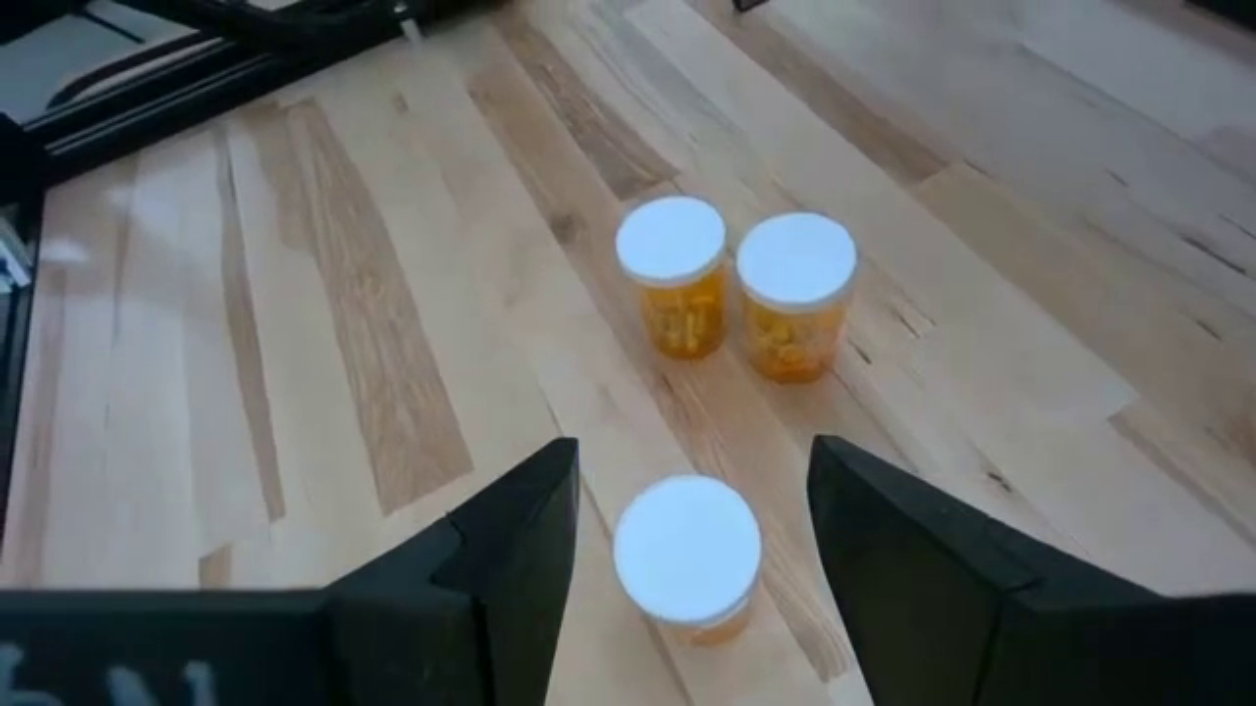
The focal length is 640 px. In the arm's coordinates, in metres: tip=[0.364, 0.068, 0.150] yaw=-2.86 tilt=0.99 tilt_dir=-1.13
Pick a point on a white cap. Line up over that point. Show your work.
White cap: at (687, 532)
Where the gripper would land: (752, 610)
Error right in the picture ≈ -0.016 m
Error up in the picture ≈ 0.022 m
Picture right, in the arm's axes = (cos(yaw), sin(yaw)) = (cos(-2.86), sin(-2.86)) = (-0.961, -0.278)
Picture up, in the arm's axes = (-sin(yaw), cos(yaw)) = (0.278, -0.961)
Move = error right * picture right + error up * picture up = -0.016 * (-0.961, -0.278) + 0.022 * (0.278, -0.961) = (0.021, -0.017) m
Target = tip + move = (0.364, 0.068) + (0.021, -0.017) = (0.385, 0.051) m
Length of the move = sqrt(0.021^2 + (-0.017)^2) = 0.027 m
Already lined up (within 0.02 m)? 0.027 >= 0.02, so no
